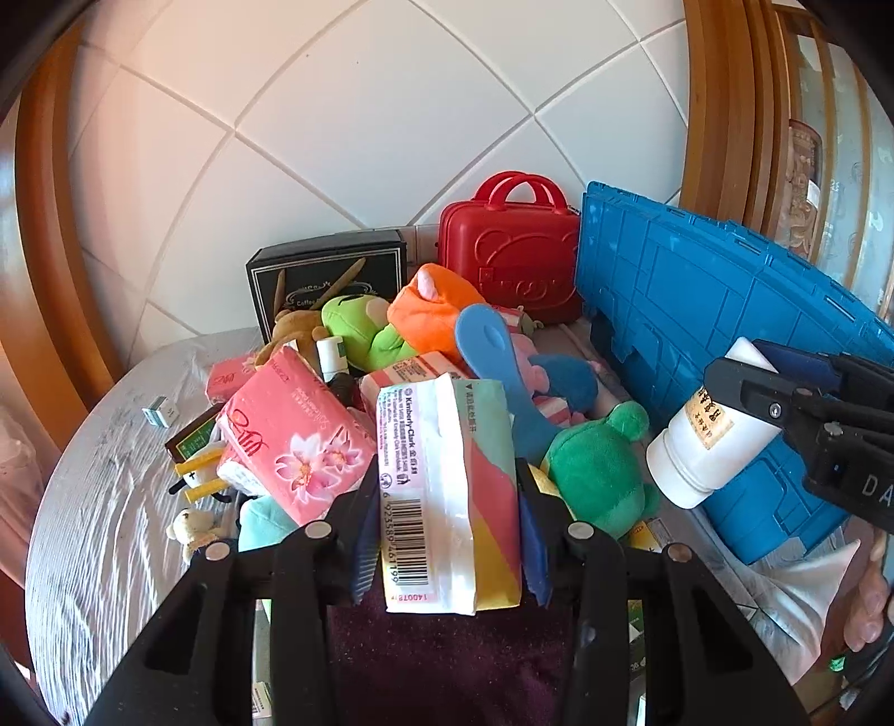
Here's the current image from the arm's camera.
> What gripper opening do I need for the tissue pack at 447,492? (in mm) No need to be exact. Answer in JSON.
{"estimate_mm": 40}
